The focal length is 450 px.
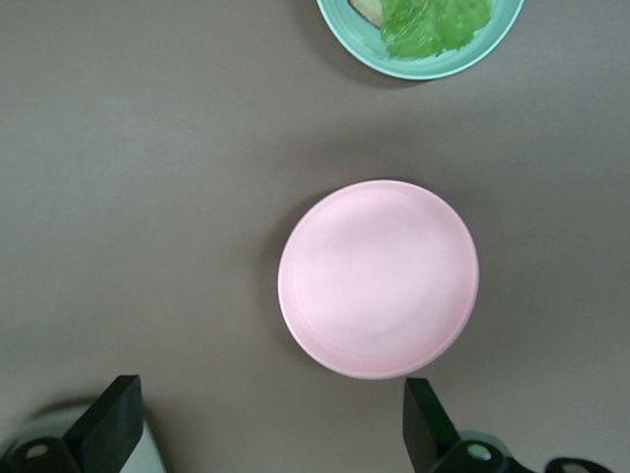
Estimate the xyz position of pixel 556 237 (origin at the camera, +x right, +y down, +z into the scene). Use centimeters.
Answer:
(25.9, 0.1, 48.4)

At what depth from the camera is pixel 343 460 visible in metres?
0.505

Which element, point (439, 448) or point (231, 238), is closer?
point (439, 448)

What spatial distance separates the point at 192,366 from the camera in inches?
18.15

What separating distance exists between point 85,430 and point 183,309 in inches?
13.46

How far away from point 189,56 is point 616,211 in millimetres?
468

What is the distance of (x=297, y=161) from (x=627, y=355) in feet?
1.446

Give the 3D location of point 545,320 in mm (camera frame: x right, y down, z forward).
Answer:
(256, 93, 501)

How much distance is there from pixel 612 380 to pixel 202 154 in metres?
0.526

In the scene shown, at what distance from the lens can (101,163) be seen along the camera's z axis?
0.411 m

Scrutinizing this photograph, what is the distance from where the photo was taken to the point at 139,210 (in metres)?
0.424

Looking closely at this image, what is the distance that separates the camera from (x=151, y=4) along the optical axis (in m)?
0.390

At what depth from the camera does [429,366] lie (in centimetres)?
49.6

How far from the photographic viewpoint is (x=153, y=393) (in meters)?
0.461

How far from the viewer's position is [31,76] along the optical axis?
15.32 inches

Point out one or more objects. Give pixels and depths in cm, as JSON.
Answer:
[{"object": "pink plate", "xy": [378, 277], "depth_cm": 46.2}]

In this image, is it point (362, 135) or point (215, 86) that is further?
point (362, 135)

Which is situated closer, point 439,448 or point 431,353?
point 439,448
